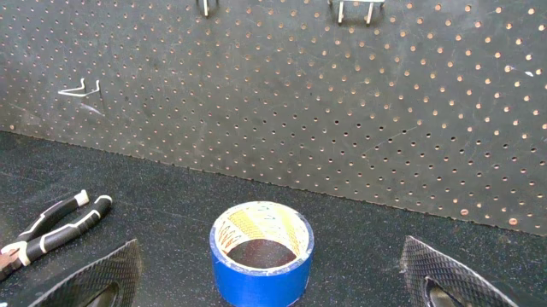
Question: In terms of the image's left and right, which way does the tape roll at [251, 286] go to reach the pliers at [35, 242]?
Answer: Left

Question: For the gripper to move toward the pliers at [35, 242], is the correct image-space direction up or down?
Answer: Down

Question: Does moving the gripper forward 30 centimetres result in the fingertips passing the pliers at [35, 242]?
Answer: Yes

